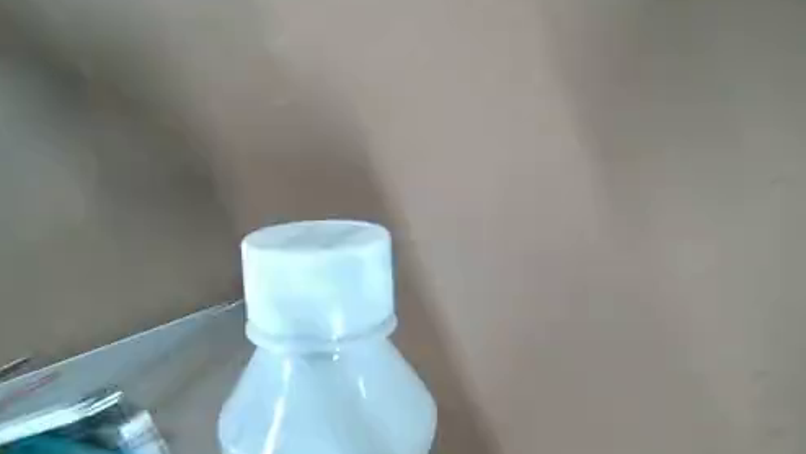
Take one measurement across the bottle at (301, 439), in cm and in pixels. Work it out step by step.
Real size: about 4.2 cm
Edges: (219, 439), (433, 439)
Apparent size = 433 - 219 = 214 px
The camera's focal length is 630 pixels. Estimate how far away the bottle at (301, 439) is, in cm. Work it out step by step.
Distance from the camera = focal length * real size / apparent size = 630 * 4.2 / 214 = 12.4 cm
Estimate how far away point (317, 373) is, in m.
0.116
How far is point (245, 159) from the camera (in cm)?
30.6
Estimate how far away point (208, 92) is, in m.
0.302
